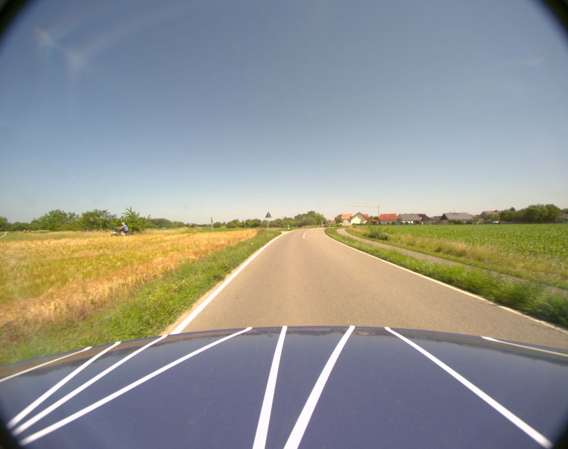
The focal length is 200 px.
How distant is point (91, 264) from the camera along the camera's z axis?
867cm

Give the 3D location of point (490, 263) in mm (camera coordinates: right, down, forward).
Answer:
(9142, 1648, 8871)

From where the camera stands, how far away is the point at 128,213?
98.8 feet

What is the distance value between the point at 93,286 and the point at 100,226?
46434mm

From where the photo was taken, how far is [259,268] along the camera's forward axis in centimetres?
754

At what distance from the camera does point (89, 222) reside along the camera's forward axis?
4200cm

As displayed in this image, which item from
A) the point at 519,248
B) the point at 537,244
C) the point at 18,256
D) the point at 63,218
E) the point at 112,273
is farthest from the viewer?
the point at 63,218

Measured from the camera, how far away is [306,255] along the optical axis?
1006cm

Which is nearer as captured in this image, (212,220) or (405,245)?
(405,245)

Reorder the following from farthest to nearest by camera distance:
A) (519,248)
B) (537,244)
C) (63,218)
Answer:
(63,218)
(537,244)
(519,248)

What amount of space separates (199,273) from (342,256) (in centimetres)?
681

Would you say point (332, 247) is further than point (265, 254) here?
Yes

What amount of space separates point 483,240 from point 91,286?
28671 mm

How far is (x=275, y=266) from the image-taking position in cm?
765

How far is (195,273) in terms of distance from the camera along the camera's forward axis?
6.16 metres

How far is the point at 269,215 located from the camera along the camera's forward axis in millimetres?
24339

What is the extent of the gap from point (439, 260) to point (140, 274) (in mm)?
13012

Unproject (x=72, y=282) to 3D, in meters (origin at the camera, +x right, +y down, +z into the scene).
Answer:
(-6.06, 1.59, 5.68)

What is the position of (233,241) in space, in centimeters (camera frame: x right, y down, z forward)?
(-362, 107, 1400)

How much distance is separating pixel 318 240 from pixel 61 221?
9501cm

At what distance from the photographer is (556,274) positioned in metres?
6.83

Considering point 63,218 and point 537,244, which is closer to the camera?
point 537,244

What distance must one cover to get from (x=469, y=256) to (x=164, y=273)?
44.7ft
